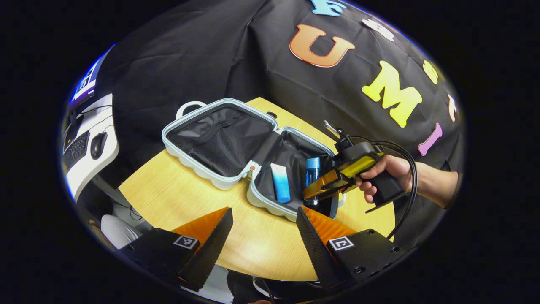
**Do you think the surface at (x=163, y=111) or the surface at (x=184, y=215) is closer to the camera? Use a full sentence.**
Of the surface at (x=163, y=111) and the surface at (x=184, y=215), the lower depth value goes to the surface at (x=184, y=215).

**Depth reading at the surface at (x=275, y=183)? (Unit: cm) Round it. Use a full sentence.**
In this image, the depth of the surface at (x=275, y=183) is roughly 31 cm.

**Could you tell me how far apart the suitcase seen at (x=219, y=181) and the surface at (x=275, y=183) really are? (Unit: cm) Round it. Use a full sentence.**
The distance separating the suitcase seen at (x=219, y=181) and the surface at (x=275, y=183) is roughly 14 cm.

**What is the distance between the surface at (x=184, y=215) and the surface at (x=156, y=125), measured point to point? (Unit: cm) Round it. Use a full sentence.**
The surface at (x=156, y=125) lies at a distance from the surface at (x=184, y=215) of about 68 cm.

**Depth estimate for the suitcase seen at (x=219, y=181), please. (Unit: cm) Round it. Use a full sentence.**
From the viewpoint of this photo, the suitcase seen at (x=219, y=181) is 23 cm away.

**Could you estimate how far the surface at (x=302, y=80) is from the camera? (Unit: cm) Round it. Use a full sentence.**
In this image, the depth of the surface at (x=302, y=80) is roughly 56 cm.

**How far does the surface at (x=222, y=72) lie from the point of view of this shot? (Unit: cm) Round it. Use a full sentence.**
In camera coordinates, the surface at (x=222, y=72) has a depth of 56 cm.

